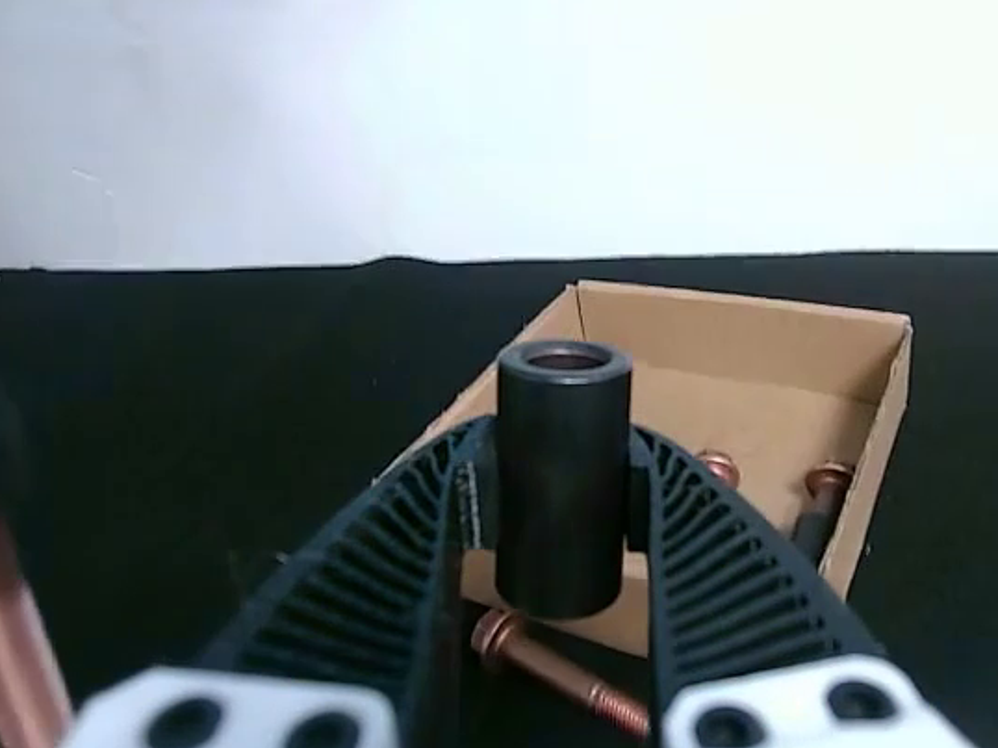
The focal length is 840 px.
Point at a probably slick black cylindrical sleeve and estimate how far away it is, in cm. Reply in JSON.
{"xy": [561, 396], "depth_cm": 11.8}
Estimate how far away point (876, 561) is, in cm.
28.5
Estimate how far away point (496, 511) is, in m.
0.12
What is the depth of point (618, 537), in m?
0.13
